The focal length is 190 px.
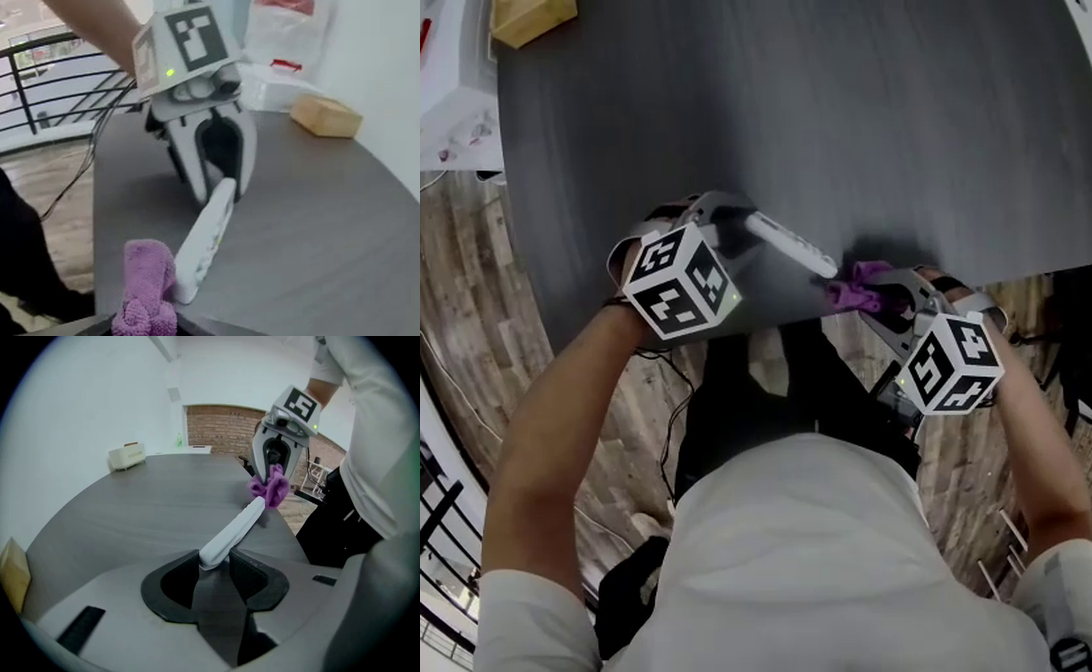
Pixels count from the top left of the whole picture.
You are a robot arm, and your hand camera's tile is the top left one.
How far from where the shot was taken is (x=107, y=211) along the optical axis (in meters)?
0.207

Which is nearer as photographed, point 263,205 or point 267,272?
point 267,272

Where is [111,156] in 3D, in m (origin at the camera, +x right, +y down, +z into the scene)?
(-0.160, -0.024, 0.302)

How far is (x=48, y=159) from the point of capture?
1542 mm

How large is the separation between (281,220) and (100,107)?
2.521 m

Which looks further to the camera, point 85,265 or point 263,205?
point 85,265

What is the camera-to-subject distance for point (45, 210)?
1070mm

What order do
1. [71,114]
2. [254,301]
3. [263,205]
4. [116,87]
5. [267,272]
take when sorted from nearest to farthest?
[254,301], [267,272], [263,205], [71,114], [116,87]

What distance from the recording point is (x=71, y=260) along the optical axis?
0.819 metres

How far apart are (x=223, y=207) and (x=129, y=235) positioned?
0.105 metres

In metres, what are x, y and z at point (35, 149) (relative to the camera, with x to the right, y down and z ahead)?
(-1.882, -0.333, 1.644)

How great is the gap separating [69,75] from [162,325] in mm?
2656

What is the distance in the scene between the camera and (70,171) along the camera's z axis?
1461mm

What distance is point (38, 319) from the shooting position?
0.464 metres

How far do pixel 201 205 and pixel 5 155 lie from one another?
2.626 meters

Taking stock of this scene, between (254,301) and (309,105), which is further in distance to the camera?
(309,105)

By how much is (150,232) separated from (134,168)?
0.123 meters

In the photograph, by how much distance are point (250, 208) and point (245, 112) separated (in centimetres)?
12.0

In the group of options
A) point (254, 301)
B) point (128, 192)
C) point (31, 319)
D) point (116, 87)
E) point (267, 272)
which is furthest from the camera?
point (116, 87)

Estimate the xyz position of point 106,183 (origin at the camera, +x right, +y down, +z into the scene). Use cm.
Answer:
(-14.3, 1.6, 24.8)

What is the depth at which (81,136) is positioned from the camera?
1.845 metres

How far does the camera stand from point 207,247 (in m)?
0.151

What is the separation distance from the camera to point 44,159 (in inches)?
60.52
